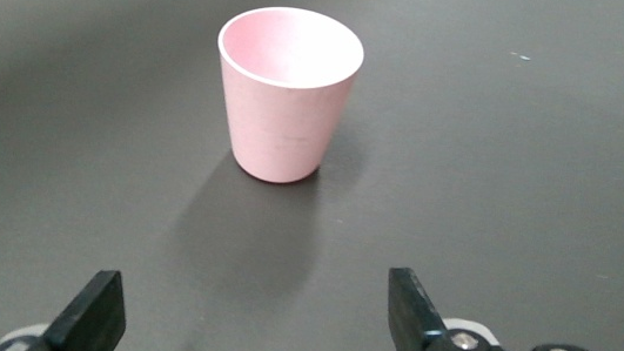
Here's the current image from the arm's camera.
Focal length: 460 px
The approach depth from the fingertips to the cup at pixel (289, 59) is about 12.1 centimeters.
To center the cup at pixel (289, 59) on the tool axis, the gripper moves 1.2 centimeters right and 9.4 centimeters up.
